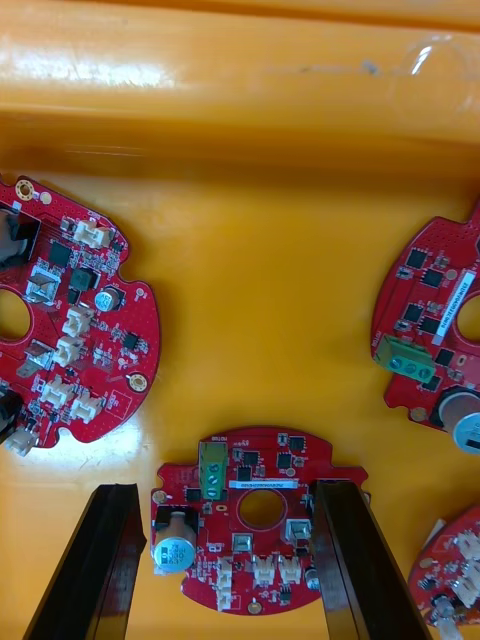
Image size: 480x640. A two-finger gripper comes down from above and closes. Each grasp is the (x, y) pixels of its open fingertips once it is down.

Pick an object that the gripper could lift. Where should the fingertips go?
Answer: [[35, 316], [117, 352]]

